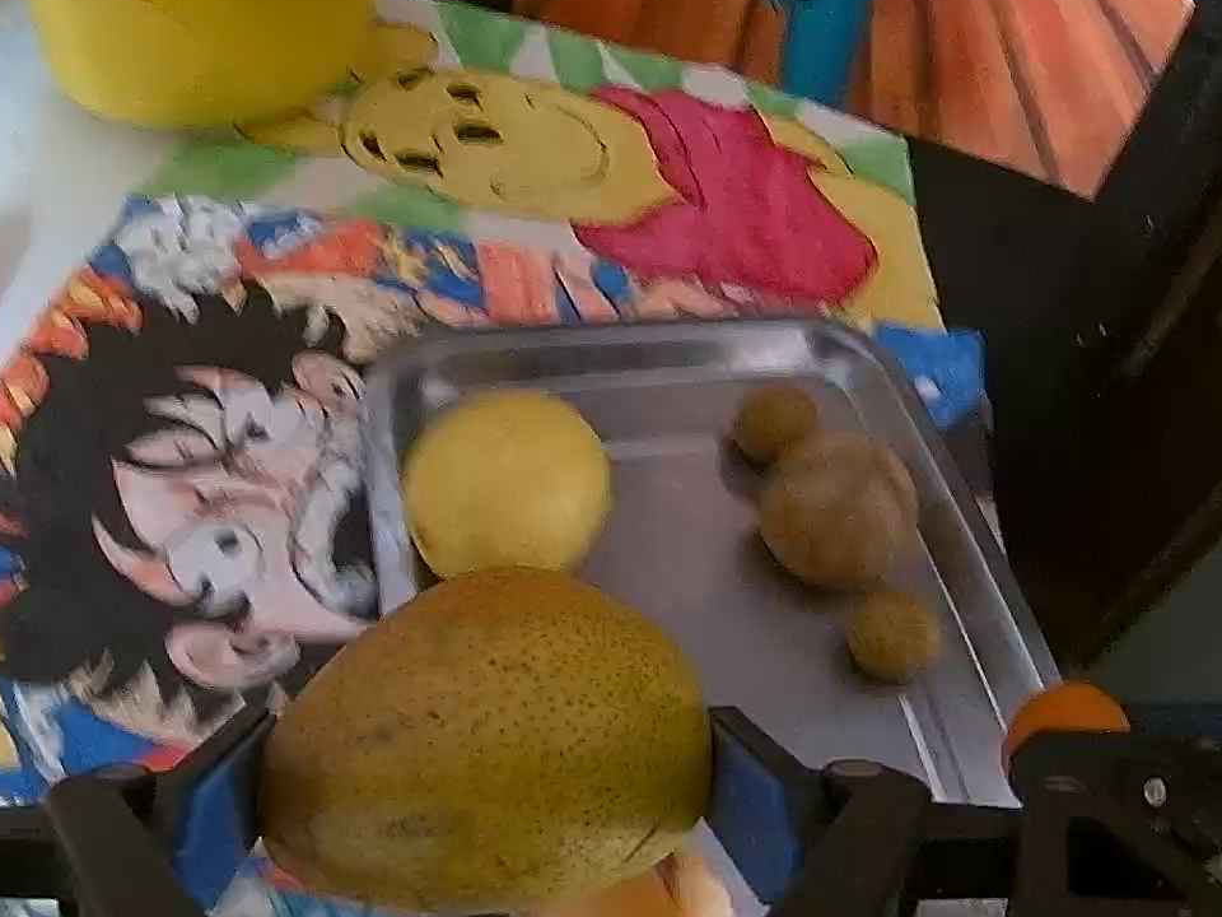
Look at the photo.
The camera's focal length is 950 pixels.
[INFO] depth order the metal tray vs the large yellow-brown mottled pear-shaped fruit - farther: The metal tray.
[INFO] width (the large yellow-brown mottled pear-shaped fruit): 6 centimeters.
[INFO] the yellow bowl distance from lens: 36 centimeters.
